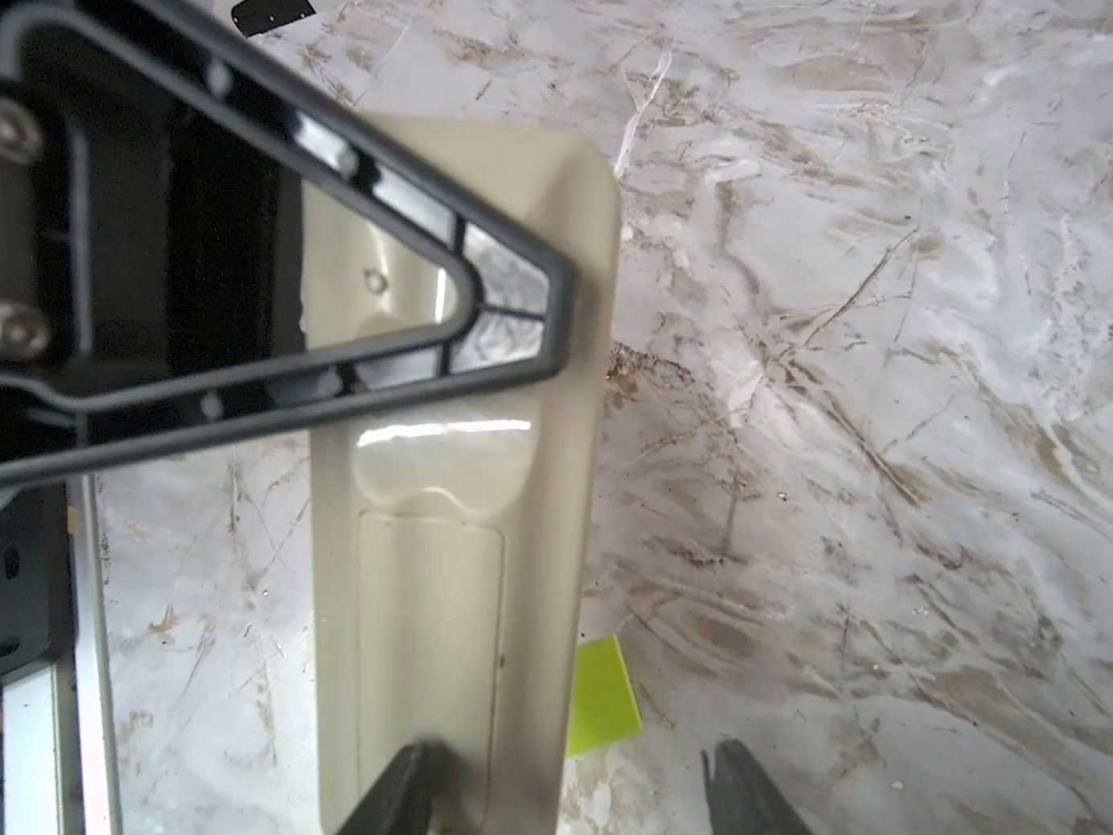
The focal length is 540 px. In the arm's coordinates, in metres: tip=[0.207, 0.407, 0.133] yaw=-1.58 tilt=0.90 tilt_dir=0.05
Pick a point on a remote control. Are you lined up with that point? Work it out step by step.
Remote control: at (449, 570)
Going straight down, the gripper lands at: (566, 770)
Error right in the image ~ -0.017 m
Error up in the image ~ 0.029 m
Image right, in the arm's axes = (cos(yaw), sin(yaw)) = (cos(-1.58), sin(-1.58)) = (-0.009, -1.000)
Image up, in the arm's axes = (-sin(yaw), cos(yaw)) = (1.000, -0.009)
Move = error right * image right + error up * image up = -0.017 * (-0.009, -1.000) + 0.029 * (1.000, -0.009) = (0.029, 0.017) m
Goal = tip + move = (0.207, 0.407) + (0.029, 0.017) = (0.236, 0.424) m
Length of the move = sqrt(0.029**2 + 0.017**2) = 0.034 m
Lined up (within 0.02 m)? 0.034 >= 0.02, so no
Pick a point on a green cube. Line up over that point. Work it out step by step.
Green cube: at (601, 695)
Going straight down, the gripper lands at: (566, 770)
Error right in the image ~ 0.006 m
Error up in the image ~ 0.015 m
Image right, in the arm's axes = (cos(yaw), sin(yaw)) = (cos(-1.58), sin(-1.58)) = (-0.009, -1.000)
Image up, in the arm's axes = (-sin(yaw), cos(yaw)) = (1.000, -0.009)
Move = error right * image right + error up * image up = 0.006 * (-0.009, -1.000) + 0.015 * (1.000, -0.009) = (0.015, -0.006) m
Goal = tip + move = (0.207, 0.407) + (0.015, -0.006) = (0.222, 0.401) m
Length of the move = sqrt(0.015**2 + (-0.006)**2) = 0.016 m
Lined up already (within 0.02 m)? 0.016 < 0.02, so yes
